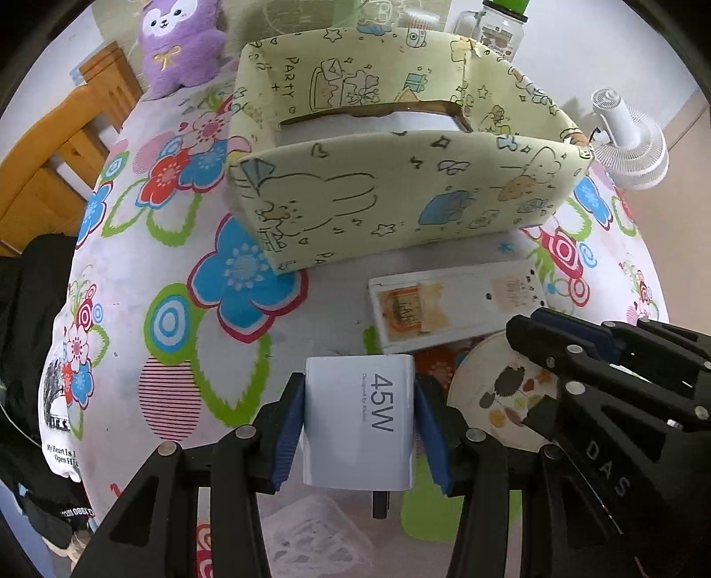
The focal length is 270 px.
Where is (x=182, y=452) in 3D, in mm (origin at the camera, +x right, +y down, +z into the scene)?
(-55, 44, 64)

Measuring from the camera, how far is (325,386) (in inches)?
4.20

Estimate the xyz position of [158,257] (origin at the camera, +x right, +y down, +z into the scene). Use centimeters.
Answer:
(-15.4, -4.1, 16.7)

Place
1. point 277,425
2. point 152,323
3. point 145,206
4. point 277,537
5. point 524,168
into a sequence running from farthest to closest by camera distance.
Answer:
1. point 145,206
2. point 152,323
3. point 277,537
4. point 524,168
5. point 277,425

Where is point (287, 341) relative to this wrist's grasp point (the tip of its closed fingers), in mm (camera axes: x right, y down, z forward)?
(-42, -16, 27)

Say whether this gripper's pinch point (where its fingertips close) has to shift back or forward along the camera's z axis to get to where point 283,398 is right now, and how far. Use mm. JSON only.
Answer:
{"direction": "back", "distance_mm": 35}

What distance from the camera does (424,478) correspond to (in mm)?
135

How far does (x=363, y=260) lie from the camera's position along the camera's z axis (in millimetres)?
171

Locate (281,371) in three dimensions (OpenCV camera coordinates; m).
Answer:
(-0.045, 0.035, 0.153)

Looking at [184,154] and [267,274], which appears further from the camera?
[184,154]

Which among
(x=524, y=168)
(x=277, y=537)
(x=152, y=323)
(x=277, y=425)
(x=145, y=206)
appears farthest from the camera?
(x=145, y=206)

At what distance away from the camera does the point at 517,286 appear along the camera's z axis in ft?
0.511

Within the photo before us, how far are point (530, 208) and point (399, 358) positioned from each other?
137 millimetres

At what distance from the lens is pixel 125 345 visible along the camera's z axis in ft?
0.485

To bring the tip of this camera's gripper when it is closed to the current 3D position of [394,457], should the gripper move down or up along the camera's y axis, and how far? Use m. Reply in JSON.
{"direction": "down", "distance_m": 0.022}

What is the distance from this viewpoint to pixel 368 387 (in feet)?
0.341

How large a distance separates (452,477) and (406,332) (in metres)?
0.088

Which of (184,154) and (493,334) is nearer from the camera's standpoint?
(493,334)

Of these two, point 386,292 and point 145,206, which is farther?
point 145,206

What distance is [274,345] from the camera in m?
0.156

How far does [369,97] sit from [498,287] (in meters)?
0.186

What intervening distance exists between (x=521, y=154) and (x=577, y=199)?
21.6 centimetres

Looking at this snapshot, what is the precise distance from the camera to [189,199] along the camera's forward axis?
0.594 feet

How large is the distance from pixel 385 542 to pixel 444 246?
7.99 inches

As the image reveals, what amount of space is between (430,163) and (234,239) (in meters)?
0.140

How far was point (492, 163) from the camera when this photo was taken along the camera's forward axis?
0.314ft

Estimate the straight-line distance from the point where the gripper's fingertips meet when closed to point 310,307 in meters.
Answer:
0.057
